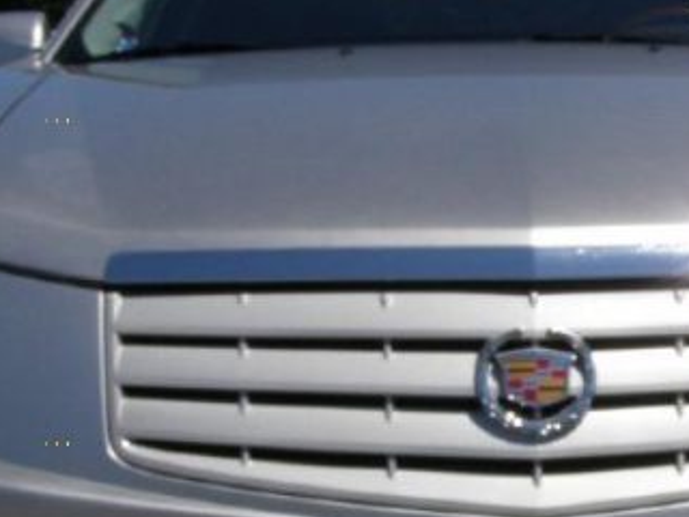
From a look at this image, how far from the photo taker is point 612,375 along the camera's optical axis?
2.41 m

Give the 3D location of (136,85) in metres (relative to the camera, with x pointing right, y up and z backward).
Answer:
(-0.32, 0.27, -3.25)

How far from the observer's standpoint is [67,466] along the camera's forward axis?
248 cm

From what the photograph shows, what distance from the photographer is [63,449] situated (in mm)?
2486

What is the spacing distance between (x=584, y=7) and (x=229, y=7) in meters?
0.66

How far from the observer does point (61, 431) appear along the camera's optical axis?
250 cm

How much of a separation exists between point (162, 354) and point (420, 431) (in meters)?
0.33

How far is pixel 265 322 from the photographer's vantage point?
2490 millimetres

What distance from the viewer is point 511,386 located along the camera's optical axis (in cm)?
240

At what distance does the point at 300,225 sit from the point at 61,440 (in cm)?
39

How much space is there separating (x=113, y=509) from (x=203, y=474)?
0.37 feet

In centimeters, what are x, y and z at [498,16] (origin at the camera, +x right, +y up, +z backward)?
(28, 44, -380)

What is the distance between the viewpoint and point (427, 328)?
2445 mm

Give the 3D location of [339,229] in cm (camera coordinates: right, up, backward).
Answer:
(-1, 4, -252)

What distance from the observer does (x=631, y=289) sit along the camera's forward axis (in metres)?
2.45

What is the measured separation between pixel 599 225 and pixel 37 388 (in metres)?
0.71

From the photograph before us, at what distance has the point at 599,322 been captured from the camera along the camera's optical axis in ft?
7.95

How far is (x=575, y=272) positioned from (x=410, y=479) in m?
0.31
